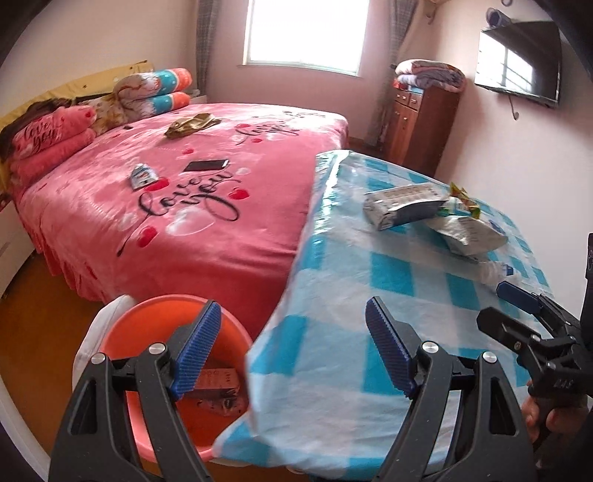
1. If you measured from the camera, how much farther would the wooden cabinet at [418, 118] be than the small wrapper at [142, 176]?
73.8 centimeters
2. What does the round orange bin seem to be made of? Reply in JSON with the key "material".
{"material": "plastic"}
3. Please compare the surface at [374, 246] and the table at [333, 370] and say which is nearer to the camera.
The table at [333, 370]
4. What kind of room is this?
a bedroom
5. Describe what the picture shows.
A robot or hand-held gripper is beside a table with a blue and white checked cover and a few packages on it, with an orange bin below and a bed with a pink cover behind.
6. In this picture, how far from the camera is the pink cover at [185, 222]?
42.0 centimeters
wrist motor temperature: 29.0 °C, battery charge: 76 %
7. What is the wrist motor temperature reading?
The wrist motor temperature is 29.0 °C.
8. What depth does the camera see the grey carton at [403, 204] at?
28.6 centimeters
